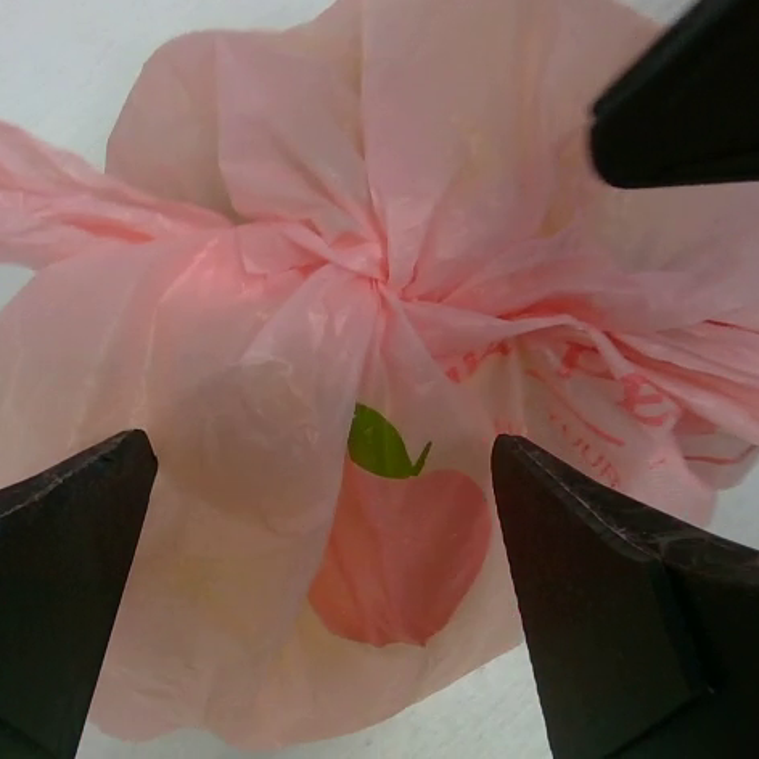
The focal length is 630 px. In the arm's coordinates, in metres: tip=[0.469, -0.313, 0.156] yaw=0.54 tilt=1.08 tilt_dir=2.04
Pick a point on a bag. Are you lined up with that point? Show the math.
Bag: at (351, 261)
Where the gripper would land if lowered straight down: (319, 449)
Offset right in the picture ≈ 0.007 m
Offset up in the picture ≈ 0.045 m
Picture right, in the arm's axes = (cos(yaw), sin(yaw)) = (cos(0.54), sin(0.54)) = (0.858, 0.514)
Picture up, in the arm's axes = (-sin(yaw), cos(yaw)) = (-0.514, 0.858)
Move = offset right * picture right + offset up * picture up = 0.007 * (0.858, 0.514) + 0.045 * (-0.514, 0.858) = (-0.017, 0.042) m
New position = tip + move = (0.469, -0.313) + (-0.017, 0.042) = (0.452, -0.271) m
Length of the move = sqrt((-0.017)^2 + 0.042^2) = 0.045 m
Lined up (within 0.02 m)? 0.045 >= 0.02, so no
